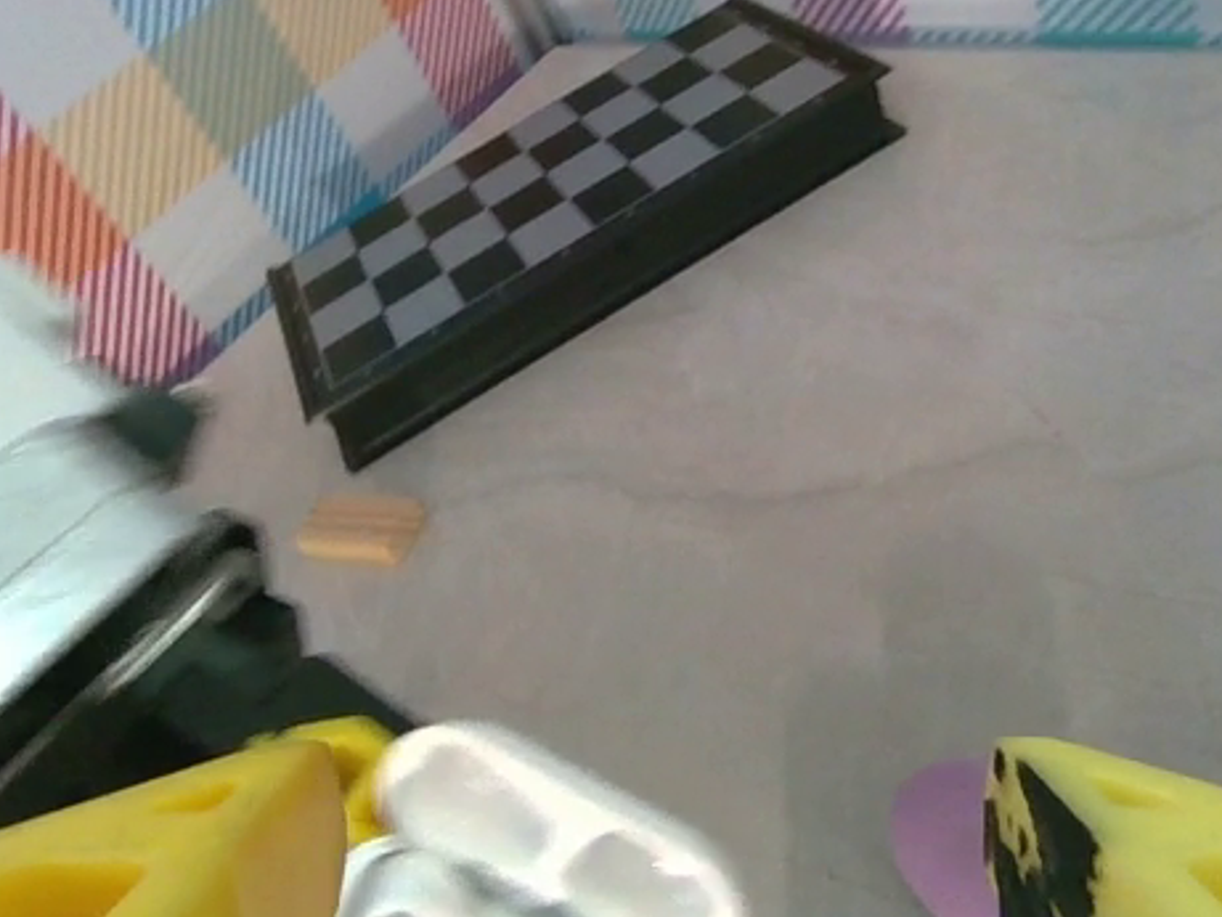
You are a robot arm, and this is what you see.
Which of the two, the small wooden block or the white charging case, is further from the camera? the small wooden block
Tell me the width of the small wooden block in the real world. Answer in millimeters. roughly 33 millimeters
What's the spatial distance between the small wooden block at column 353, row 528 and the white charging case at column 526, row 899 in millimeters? roughly 359 millimeters
